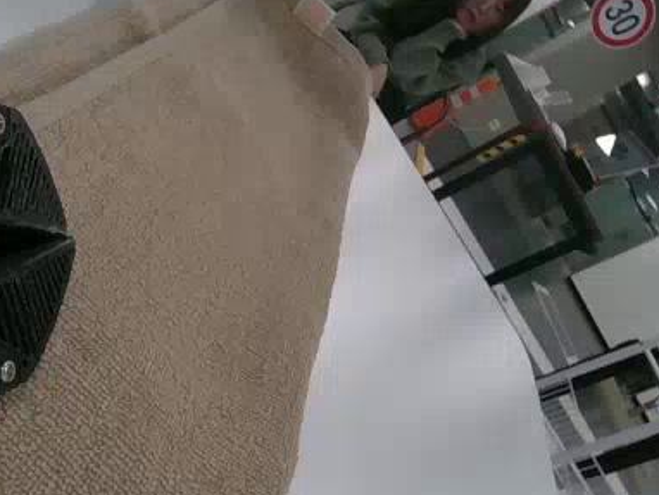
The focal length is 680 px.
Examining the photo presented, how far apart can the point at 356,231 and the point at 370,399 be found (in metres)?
0.14

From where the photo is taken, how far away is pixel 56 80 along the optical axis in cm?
25.5

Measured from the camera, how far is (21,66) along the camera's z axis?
0.24 metres

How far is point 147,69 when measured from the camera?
316 mm

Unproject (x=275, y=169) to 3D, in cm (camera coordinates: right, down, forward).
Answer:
(-3.0, -4.3, 37.7)

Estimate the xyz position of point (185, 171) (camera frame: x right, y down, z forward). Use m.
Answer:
(-0.064, -0.034, 0.299)

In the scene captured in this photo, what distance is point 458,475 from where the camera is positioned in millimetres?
406

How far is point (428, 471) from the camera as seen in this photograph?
1.215ft

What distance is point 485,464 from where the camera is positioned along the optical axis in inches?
17.85

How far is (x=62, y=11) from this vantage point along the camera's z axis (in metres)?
0.28

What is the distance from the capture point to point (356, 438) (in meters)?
0.32

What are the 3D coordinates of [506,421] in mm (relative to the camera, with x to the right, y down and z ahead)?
(140, 140, 550)

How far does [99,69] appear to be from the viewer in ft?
0.93
